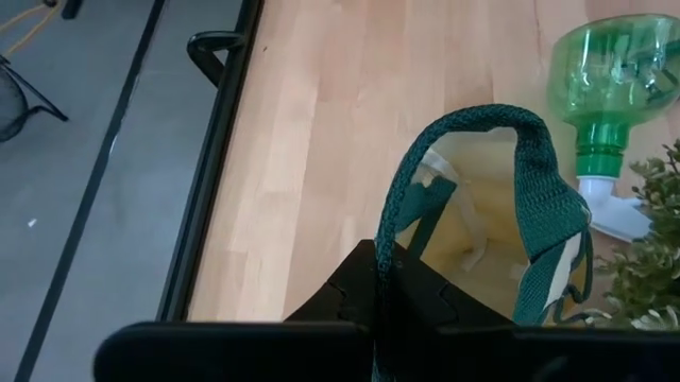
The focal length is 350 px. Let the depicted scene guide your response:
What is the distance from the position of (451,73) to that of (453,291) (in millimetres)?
344

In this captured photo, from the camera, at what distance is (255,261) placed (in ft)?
1.116

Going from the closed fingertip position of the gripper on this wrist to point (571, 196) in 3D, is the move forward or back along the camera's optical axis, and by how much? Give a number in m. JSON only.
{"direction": "forward", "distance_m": 0.019}

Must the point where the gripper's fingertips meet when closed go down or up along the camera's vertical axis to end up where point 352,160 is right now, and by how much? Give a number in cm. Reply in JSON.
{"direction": "up", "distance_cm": 5.4}

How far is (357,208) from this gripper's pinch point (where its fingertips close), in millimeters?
227

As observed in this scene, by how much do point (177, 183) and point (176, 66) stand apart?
0.676 metres

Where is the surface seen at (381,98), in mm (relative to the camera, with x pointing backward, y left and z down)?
(-375, -42, -105)

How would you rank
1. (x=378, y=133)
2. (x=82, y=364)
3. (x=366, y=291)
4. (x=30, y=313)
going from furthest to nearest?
(x=30, y=313)
(x=82, y=364)
(x=378, y=133)
(x=366, y=291)

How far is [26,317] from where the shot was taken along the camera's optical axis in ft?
4.596

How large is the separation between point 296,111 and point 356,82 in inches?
2.98

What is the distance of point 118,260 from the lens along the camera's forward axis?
140.0 centimetres

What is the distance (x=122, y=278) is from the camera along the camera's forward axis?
4.475 ft

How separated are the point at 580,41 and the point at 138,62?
2101mm

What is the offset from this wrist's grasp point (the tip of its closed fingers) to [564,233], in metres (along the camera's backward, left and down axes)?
(-0.021, -0.074, -0.004)

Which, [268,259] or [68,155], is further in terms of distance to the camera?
[68,155]

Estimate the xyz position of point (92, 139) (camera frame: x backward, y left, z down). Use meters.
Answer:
(-1.693, 1.245, -0.272)

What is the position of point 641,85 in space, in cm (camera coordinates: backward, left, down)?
(-25.1, -22.0, -8.0)

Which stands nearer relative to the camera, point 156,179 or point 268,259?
point 268,259

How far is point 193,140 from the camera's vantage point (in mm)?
1532

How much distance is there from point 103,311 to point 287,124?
1.392 m

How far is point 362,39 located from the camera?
41.0cm

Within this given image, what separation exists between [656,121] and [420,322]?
36.8cm

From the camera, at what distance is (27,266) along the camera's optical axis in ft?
4.910

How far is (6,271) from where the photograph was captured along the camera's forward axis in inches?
59.56

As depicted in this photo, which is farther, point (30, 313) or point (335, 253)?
point (30, 313)

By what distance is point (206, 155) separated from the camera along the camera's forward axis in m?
0.383

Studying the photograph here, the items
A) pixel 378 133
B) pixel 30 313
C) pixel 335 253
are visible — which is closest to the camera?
pixel 335 253
